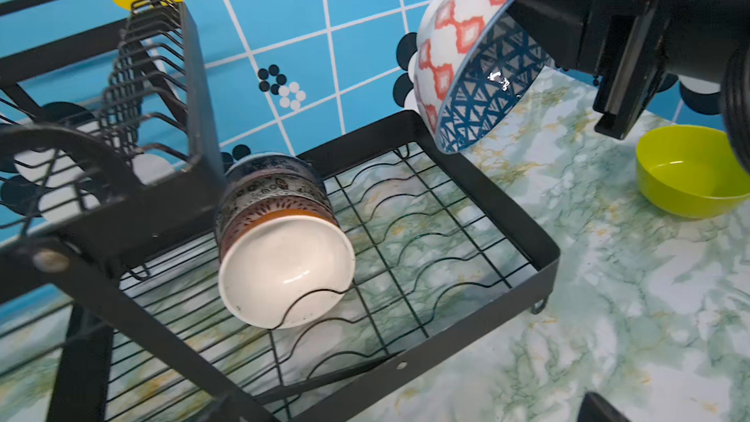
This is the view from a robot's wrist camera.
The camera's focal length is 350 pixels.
Q1. If this photo were mirrored left to right, would the lime green bowl at x=688, y=176 end up on the left half?
A1. yes

Q2. Seen through the front of a slide of this image, which side holds the lime green bowl at x=688, y=176, right or left?
A2. right

